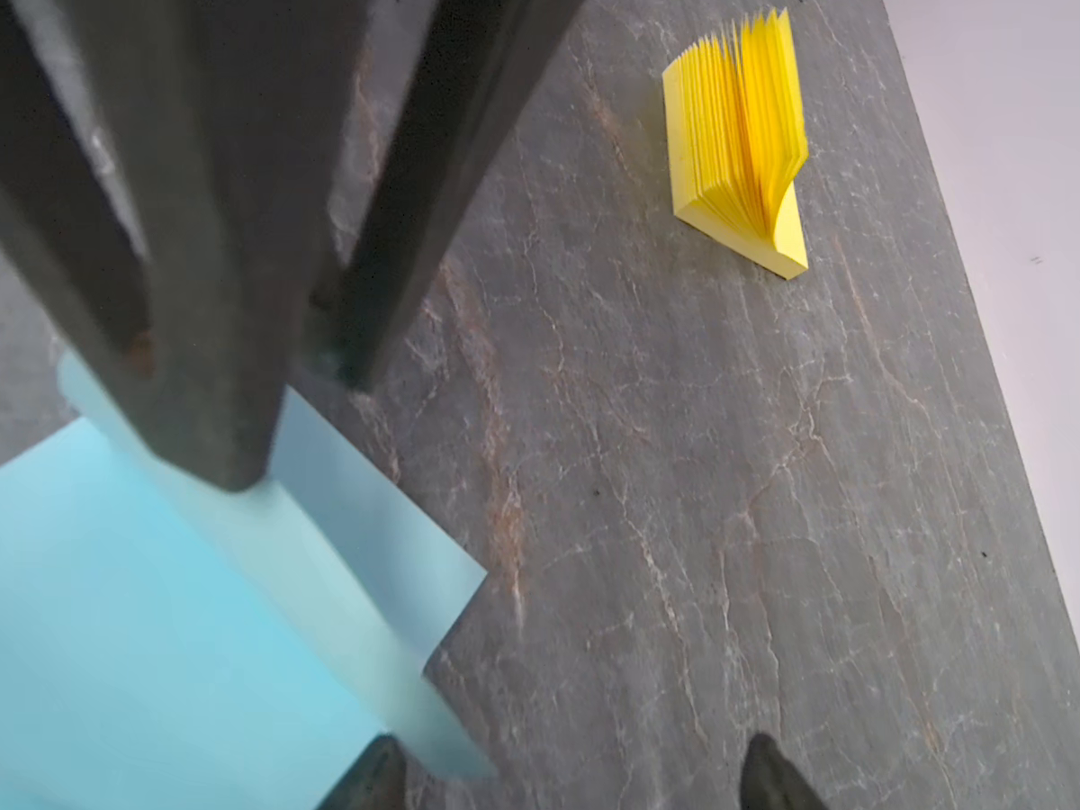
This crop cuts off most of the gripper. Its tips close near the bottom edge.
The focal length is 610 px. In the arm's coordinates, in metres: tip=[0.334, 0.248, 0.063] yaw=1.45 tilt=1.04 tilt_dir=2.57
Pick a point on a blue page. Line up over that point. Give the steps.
Blue page: at (35, 645)
Going straight down, the gripper lands at: (430, 759)
Error right in the picture ≈ -0.074 m
Error up in the picture ≈ 0.017 m
Picture right, in the arm's axes = (cos(yaw), sin(yaw)) = (cos(1.45), sin(1.45)) = (0.121, 0.993)
Picture up, in the arm's axes = (-sin(yaw), cos(yaw)) = (-0.993, 0.121)
Move = error right * picture right + error up * picture up = -0.074 * (0.121, 0.993) + 0.017 * (-0.993, 0.121) = (-0.026, -0.071) m
Goal = tip + move = (0.334, 0.248) + (-0.026, -0.071) = (0.308, 0.177) m
Length of the move = sqrt((-0.026)^2 + (-0.071)^2) = 0.076 m
Lined up before moving (within 0.02 m)? 0.076 >= 0.02, so no
